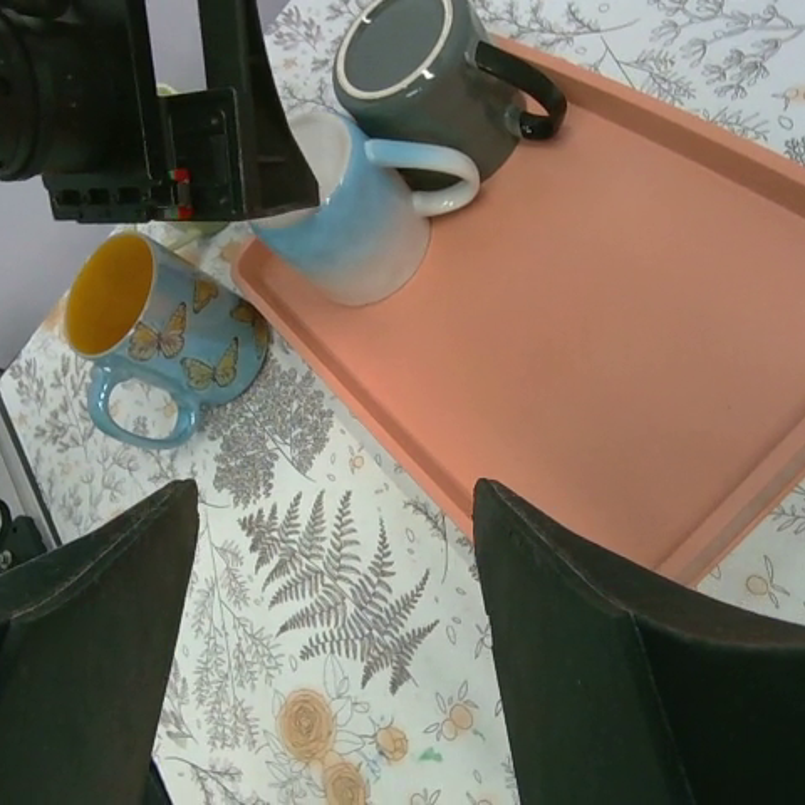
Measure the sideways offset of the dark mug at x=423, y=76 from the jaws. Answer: Right by 4.3cm
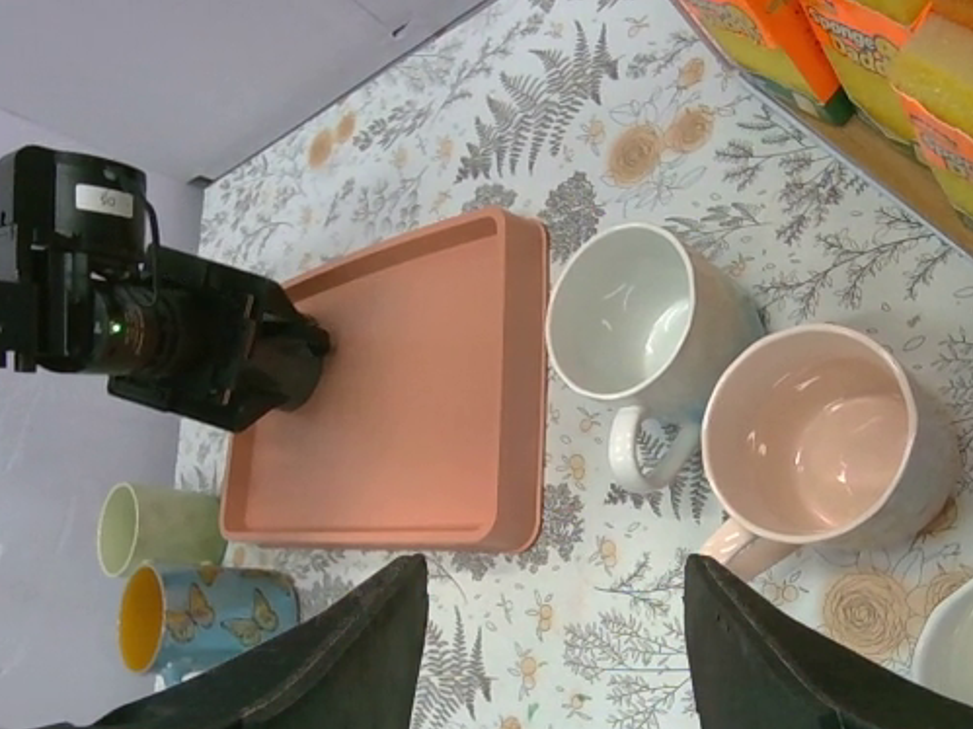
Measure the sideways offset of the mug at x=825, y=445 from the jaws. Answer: Right by 13.3cm
